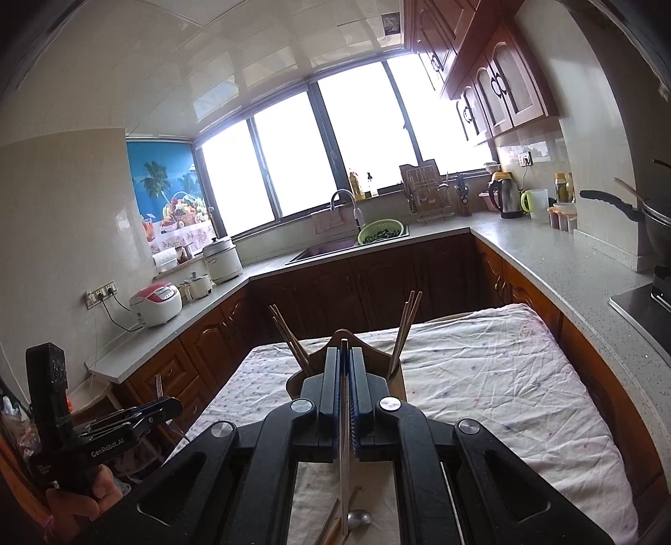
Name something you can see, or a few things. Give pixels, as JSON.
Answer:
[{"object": "holder", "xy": [300, 380]}, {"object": "thin metal utensil", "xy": [345, 440]}]

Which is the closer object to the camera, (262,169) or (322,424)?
(322,424)

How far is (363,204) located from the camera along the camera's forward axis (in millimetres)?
1881

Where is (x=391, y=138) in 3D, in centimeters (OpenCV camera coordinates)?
(41.1, -122.9, 184.0)

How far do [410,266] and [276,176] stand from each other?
60.71 inches

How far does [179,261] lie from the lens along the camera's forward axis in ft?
5.799

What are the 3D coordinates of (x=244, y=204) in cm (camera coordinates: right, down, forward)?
(-94.8, -81.9, 233.5)

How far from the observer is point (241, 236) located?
92.02 inches

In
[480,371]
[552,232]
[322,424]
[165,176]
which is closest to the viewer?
[322,424]

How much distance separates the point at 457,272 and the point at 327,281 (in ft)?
2.539

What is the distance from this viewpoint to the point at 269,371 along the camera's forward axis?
2.061 ft

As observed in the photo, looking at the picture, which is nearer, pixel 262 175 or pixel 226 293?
pixel 226 293

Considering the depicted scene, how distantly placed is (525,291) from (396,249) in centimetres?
82.0

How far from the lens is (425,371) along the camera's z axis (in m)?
0.470

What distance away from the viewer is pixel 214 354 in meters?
1.290

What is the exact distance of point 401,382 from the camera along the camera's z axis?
0.319m

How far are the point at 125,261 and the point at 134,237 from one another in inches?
7.93

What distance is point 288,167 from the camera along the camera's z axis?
212.8 centimetres
